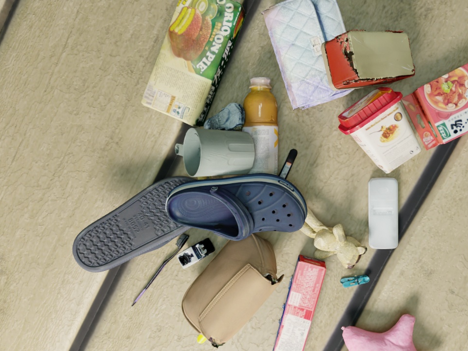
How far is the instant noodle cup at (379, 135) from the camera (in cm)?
80.2
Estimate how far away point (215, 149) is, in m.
0.760
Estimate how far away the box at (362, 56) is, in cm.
76.1
